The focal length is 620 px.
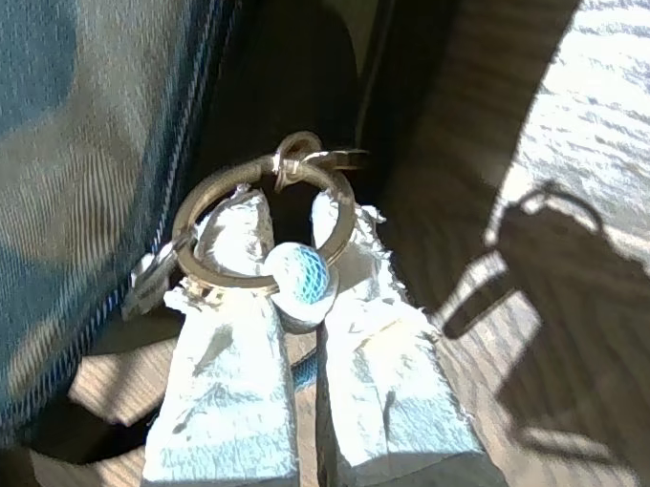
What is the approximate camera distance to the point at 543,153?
0.825 ft

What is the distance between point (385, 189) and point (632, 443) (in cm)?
13.7

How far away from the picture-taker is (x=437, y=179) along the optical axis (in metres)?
0.270

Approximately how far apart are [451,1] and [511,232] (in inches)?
3.75

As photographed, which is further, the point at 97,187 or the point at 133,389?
the point at 133,389

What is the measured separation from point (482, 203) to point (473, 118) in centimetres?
3.5

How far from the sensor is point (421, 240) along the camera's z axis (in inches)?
10.87

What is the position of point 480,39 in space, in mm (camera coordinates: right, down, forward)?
(60, -81, 256)

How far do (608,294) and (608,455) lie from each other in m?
0.063

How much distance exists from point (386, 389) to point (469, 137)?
191 millimetres

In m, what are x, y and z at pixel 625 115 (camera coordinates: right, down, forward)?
(0.105, -0.046, 0.238)

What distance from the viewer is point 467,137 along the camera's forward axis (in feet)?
0.863

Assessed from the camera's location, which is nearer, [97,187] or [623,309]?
[97,187]

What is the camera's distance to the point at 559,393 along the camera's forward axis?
26.1 cm

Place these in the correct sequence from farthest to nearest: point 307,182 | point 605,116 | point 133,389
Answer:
point 133,389, point 605,116, point 307,182

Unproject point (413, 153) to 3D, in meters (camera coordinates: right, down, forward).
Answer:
(0.036, -0.039, 0.273)

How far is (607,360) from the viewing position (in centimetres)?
25.2

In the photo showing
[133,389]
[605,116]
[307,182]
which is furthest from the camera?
[133,389]

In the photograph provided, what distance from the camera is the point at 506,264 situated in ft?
0.863

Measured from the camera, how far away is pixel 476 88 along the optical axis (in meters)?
0.259

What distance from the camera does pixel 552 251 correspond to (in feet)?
0.836

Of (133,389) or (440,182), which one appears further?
(133,389)

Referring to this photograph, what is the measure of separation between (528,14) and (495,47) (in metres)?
0.016
